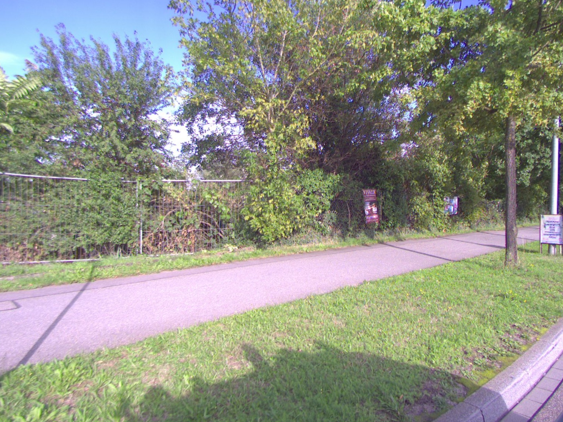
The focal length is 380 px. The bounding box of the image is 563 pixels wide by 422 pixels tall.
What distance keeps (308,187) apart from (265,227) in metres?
2.38

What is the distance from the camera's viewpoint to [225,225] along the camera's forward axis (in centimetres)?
1030

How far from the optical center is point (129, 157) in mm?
9010

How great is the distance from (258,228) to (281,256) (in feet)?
4.10

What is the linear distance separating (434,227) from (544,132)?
541 centimetres

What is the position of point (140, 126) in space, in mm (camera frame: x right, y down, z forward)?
(-3666, -2102, 9826)

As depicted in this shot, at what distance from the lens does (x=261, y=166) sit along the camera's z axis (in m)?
9.42

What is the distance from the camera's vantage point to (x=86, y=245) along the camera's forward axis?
340 inches

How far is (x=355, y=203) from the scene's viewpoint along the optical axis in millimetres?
13093

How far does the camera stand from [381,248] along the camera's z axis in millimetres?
11429

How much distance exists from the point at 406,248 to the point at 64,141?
32.3 feet

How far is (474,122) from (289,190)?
16.7ft

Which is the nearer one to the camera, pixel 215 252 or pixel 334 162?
pixel 215 252

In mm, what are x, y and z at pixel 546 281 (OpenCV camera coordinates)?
(4820, 1234, 6810)

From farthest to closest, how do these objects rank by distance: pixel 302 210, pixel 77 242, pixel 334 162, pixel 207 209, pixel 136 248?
pixel 334 162 > pixel 302 210 > pixel 207 209 > pixel 136 248 > pixel 77 242

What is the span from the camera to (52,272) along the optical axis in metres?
6.39

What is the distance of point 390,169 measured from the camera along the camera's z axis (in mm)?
15500

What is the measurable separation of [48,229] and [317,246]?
6.68 meters

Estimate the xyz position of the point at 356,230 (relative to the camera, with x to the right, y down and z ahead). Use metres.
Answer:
(2.54, 0.65, 12.79)

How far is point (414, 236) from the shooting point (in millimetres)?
14901

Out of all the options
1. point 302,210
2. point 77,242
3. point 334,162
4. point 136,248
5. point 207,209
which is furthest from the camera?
point 334,162

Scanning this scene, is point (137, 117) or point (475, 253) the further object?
point (475, 253)
